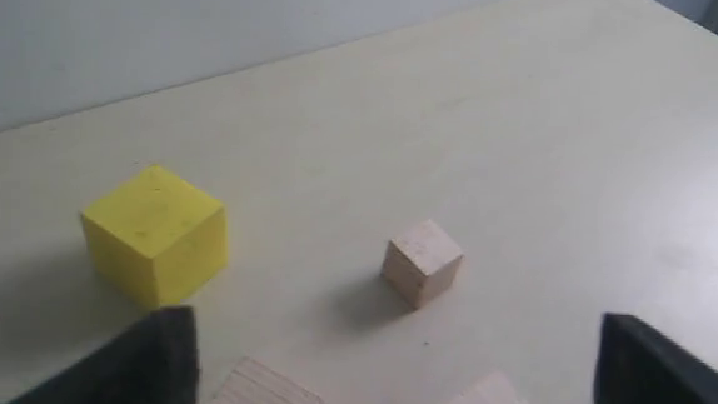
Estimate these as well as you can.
Someone behind the camera is looking at the smallest cube seen at (x=423, y=259). Which way should they turn their head to see the yellow cube seen at (x=154, y=234), right or left? Format: JSON
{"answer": "left"}
Sliding the yellow cube seen at (x=154, y=234) straight sideways out of the frame, which way is the longer trip, left or right? Format: JSON
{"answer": "right"}
